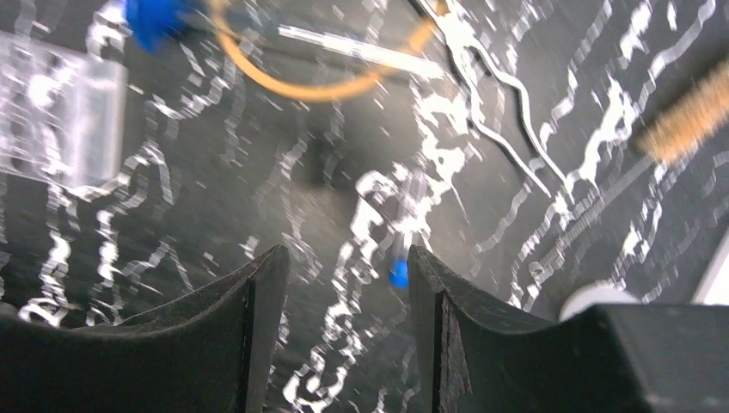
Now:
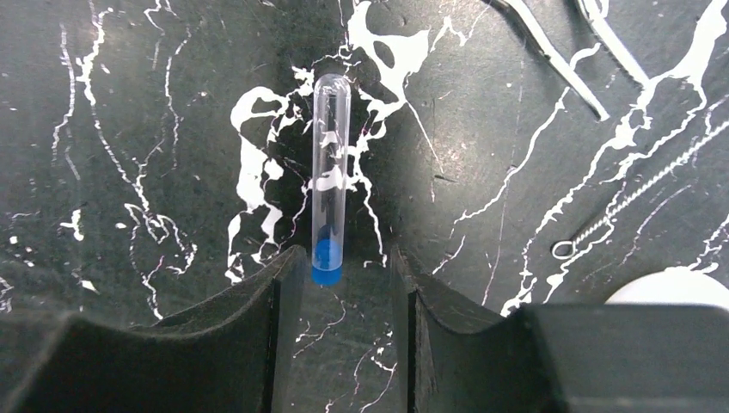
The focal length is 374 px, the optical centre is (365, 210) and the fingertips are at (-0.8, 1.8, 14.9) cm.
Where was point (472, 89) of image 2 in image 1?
[485, 180]
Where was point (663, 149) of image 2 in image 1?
[583, 215]
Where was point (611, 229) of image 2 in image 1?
[563, 260]
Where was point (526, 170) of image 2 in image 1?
[514, 224]
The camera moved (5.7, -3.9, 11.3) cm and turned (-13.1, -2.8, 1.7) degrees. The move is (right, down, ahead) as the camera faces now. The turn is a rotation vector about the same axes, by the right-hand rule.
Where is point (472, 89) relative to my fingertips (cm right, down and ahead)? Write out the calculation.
Match in image 1: (485, 180)
Lens distortion: small
Corrected for the turn = (485, 180) rotated by (13.1, 2.8, -1.7) degrees = (510, 85)
Parallax in x = 510 − 472 = 38 px
Pixels from centre = 510 − 365 = 145 px
Depth = (focal length × move right − pixels from centre × move ahead) ÷ parallax = (374 × 5.7 − 145 × 11.3) ÷ 38 = (2131.8 − 1638.5) ÷ 38 = 493.3 ÷ 38 = 13.0 cm
Right of the camera = (x − centre x) × depth ÷ focal length = (472 − 365) × 13.0 ÷ 374 = 3.7 cm
Down from the camera = (y − centre y) × depth ÷ focal length = (89 − 210) × 13.0 ÷ 374 = -4.2 cm
Offset = (right, down, depth) − fingertips = (3.7, -4.2, 13.0) − (-0.8, 1.8, 14.9) = (4.5, -6.0, -1.9) cm
Is that point where the fingertips would close? no
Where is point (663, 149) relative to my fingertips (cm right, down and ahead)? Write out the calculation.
Match in image 1: (583, 215)
Lens distortion: small
Corrected for the turn = (583, 215) rotated by (13.1, 2.8, -1.7) degrees = (613, 120)
Parallax in x = 613 − 663 = -50 px
Pixels from centre = 613 − 365 = 248 px
Depth = (focal length × move right − pixels from centre × move ahead) ÷ parallax = (374 × 5.7 − 248 × 11.3) ÷ (-50) = (2131.8 − 2802.4) ÷ (-50) = -670.6 ÷ (-50) = 13.4 cm
Right of the camera = (x − centre x) × depth ÷ focal length = (663 − 365) × 13.4 ÷ 374 = 10.7 cm
Down from the camera = (y − centre y) × depth ÷ focal length = (149 − 210) × 13.4 ÷ 374 = -2.2 cm
Offset = (right, down, depth) − fingertips = (10.7, -2.2, 13.4) − (-0.8, 1.8, 14.9) = (11.5, -4.0, -1.5) cm
Is that point where the fingertips would close? no
